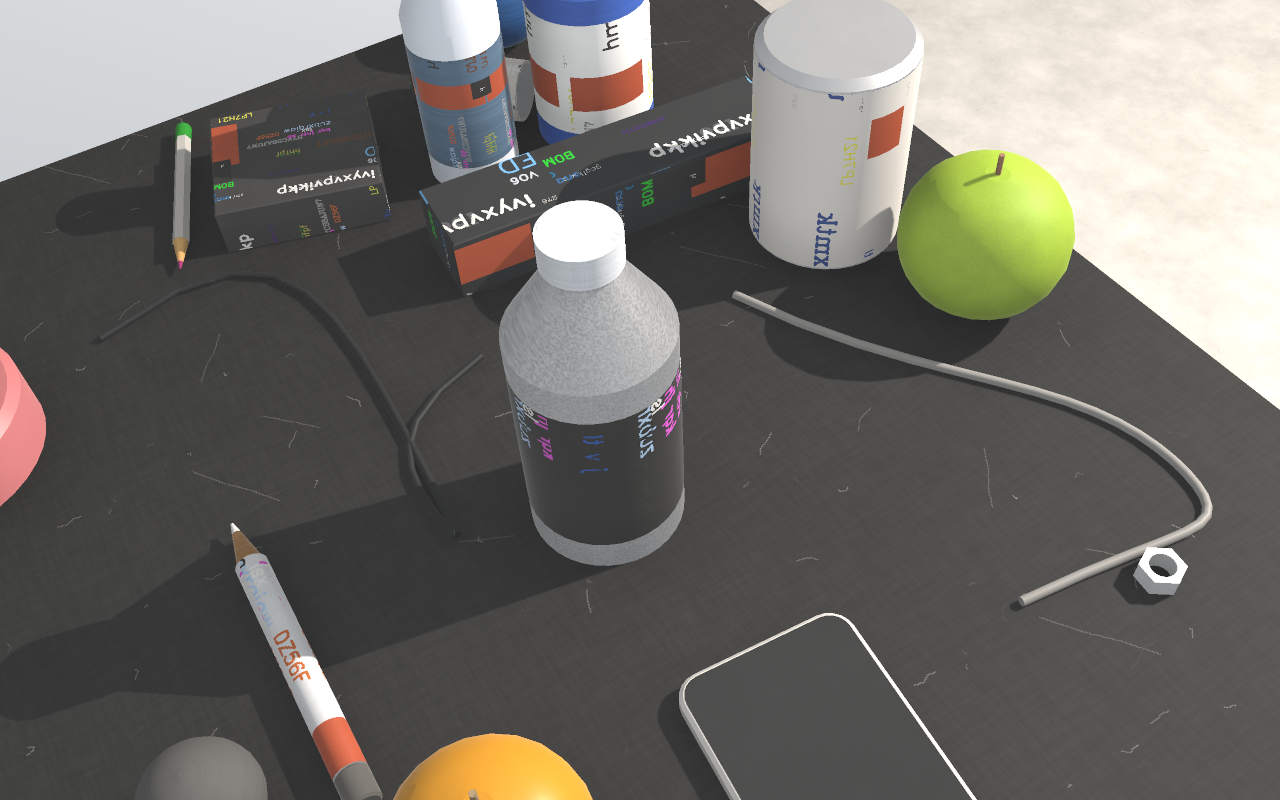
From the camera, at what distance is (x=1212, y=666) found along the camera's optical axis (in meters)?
0.462

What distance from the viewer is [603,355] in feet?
1.374

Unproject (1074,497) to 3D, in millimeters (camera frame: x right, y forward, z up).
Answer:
(179, 514, -40)

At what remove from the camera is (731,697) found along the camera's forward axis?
1.489 feet

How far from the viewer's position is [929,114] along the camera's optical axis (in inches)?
65.92

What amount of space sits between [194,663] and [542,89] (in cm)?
33.7

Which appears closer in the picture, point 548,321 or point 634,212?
point 548,321

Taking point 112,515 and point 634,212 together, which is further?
point 634,212

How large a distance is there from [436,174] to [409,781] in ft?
1.190

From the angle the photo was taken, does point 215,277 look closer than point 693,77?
Yes

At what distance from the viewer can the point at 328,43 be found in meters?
1.034

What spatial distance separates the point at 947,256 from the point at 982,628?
0.528 ft

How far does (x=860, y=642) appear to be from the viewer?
1.529 ft

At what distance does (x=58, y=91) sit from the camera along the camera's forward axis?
0.938 m

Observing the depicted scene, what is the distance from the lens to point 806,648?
46.5 cm

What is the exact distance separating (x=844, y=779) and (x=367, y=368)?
282 mm

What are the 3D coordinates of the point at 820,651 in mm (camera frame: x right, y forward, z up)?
(67, 464, -94)

